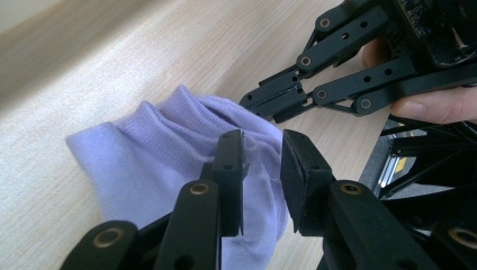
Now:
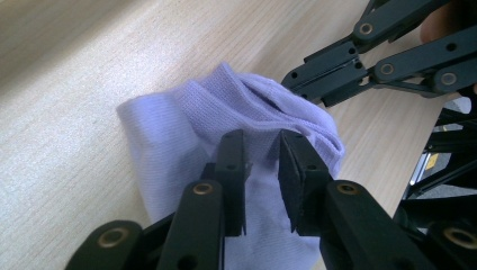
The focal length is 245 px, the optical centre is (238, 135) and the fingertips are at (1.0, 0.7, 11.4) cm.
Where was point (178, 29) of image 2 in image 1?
[150, 57]
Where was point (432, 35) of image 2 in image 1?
[369, 62]
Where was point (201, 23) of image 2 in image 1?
[172, 50]
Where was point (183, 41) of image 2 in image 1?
[155, 66]
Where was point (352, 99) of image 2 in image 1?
[304, 115]
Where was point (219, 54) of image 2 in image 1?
[187, 77]
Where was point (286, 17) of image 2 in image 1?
[247, 44]
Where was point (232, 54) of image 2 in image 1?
[198, 77]
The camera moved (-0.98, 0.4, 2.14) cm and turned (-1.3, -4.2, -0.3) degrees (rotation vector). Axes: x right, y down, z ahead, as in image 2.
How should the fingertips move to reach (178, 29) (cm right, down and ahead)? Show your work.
Same point in image 1: (150, 57)
Lens distortion: small
With the camera's turn undone = (150, 57) rotated by (1.3, 4.2, 0.3) degrees = (170, 52)
Shift in y = 52 - 29 = 23 px
Pixels from centre = 52 - 135 = -83 px
Depth = (focal length * move down - pixels from centre * move ahead) / shift = (245 * 0.4 - (-83) * 2.14) / 23 = (98 - (-177.62)) / 23 = 275.62 / 23 = 12.0 cm
Right of the camera = (x - centre x) * depth / focal length = (178 - 238) * 12.0 / 245 = -2.9 cm
Down from the camera = (y - centre y) * depth / focal length = (29 - 135) * 12.0 / 245 = -5.2 cm
Offset = (right, down, depth) - fingertips = (-2.9, -5.2, 12.0) - (1.0, 0.7, 11.4) = (-3.9, -5.9, 0.6) cm
Would the fingertips close on that exact spot? no
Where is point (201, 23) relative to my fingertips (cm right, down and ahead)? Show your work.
Same point in image 1: (172, 50)
Lens distortion: small
With the camera's turn undone = (172, 50) rotated by (1.3, 4.2, 0.3) degrees = (191, 45)
Shift in y = 45 - 23 = 22 px
Pixels from centre = 45 - 135 = -90 px
Depth = (focal length * move down - pixels from centre * move ahead) / shift = (245 * 0.4 - (-90) * 2.14) / 22 = (98 - (-192.6)) / 22 = 290.6 / 22 = 13.2 cm
Right of the camera = (x - centre x) * depth / focal length = (201 - 238) * 13.2 / 245 = -2.0 cm
Down from the camera = (y - centre y) * depth / focal length = (23 - 135) * 13.2 / 245 = -6.0 cm
Offset = (right, down, depth) - fingertips = (-2.0, -6.0, 13.2) - (1.0, 0.7, 11.4) = (-3.0, -6.7, 1.8) cm
Would the fingertips close on that exact spot? no
